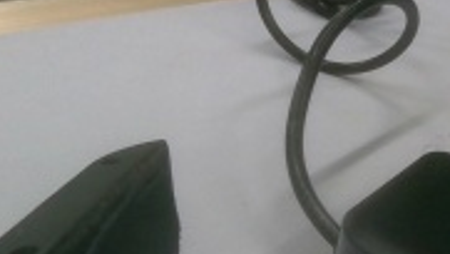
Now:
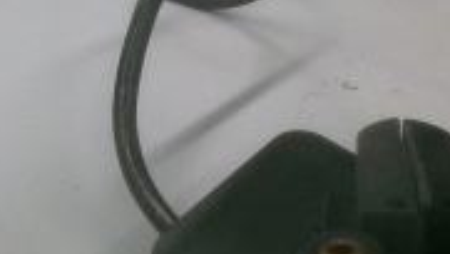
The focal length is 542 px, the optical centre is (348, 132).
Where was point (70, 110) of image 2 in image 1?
[237, 146]
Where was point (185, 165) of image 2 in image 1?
[331, 191]
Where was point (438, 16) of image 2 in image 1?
out of view
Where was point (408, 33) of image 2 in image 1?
out of view
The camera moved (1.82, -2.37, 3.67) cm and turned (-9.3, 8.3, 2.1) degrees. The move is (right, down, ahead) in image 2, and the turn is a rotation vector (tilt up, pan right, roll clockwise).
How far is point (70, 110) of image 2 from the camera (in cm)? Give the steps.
Same point in image 1: (237, 146)
Lens distortion: small
With the camera's turn undone = (237, 146) rotated by (9.3, -8.3, -2.1) degrees = (150, 62)
Shift in x = 150 − 70 = 80 px
Pixels from centre = 150 − 348 = -198 px
Depth = (focal length × move right − pixels from centre × move ahead) ÷ shift = (542 × 1.82 − (-198) × 3.67) ÷ 80 = (986.44 − (-726.66)) ÷ 80 = 1713.1 ÷ 80 = 21.4 cm
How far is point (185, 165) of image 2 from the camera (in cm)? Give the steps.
Same point in image 1: (331, 191)
Lens distortion: small
With the camera's turn undone = (331, 191) rotated by (9.3, -8.3, -2.1) degrees = (252, 105)
Shift in x = 252 − 185 = 67 px
Pixels from centre = 252 − 348 = -96 px
Depth = (focal length × move right − pixels from centre × move ahead) ÷ shift = (542 × 1.82 − (-96) × 3.67) ÷ 67 = (986.44 − (-352.32)) ÷ 67 = 1338.76 ÷ 67 = 20.0 cm
